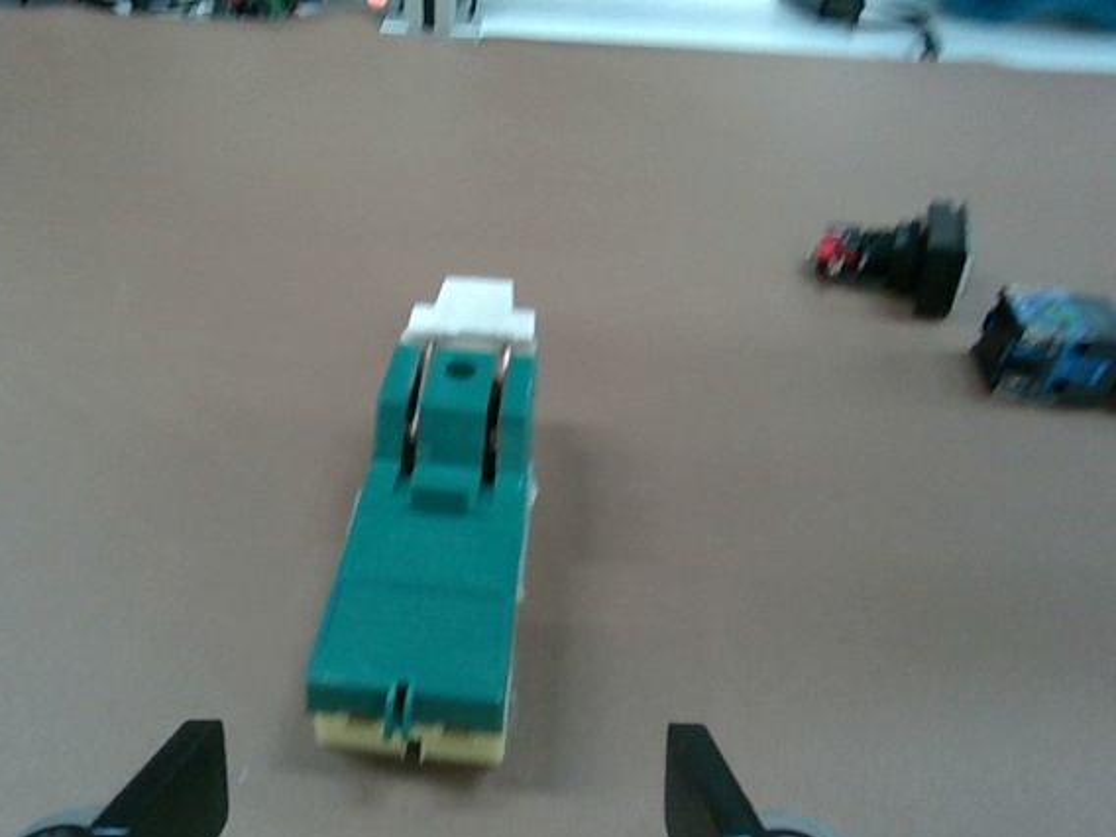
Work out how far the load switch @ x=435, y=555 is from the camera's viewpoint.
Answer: Around 18.4 cm.
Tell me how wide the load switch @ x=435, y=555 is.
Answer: I'd put it at 4.4 cm.
